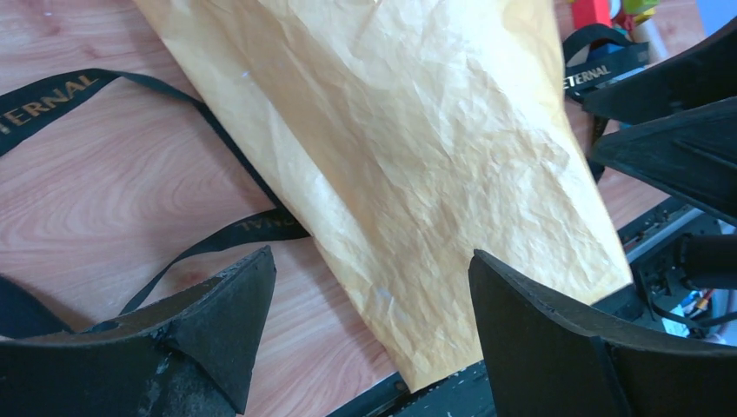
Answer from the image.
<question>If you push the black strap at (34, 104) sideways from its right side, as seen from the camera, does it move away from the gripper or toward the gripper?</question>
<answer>Away from the gripper</answer>
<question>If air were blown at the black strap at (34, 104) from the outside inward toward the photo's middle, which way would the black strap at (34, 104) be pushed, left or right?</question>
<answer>Right</answer>
